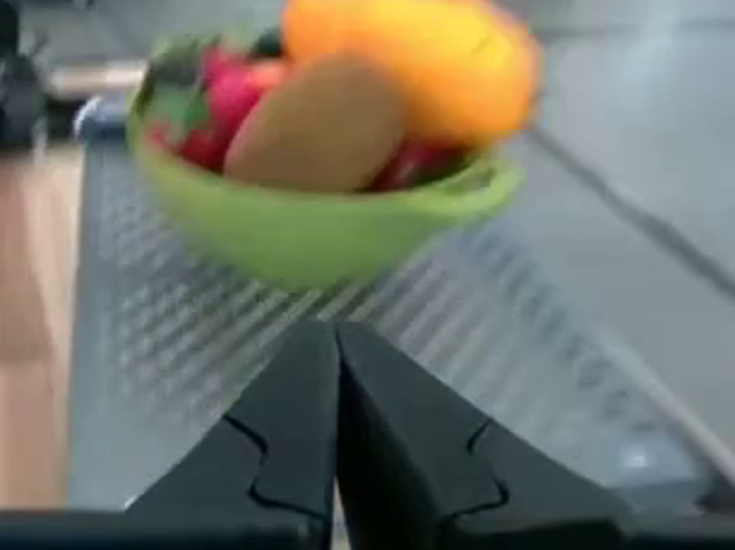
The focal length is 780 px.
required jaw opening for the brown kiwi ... 6 centimetres
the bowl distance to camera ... 29 centimetres
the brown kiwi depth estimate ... 28 centimetres
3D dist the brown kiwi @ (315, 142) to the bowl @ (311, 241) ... 4 centimetres
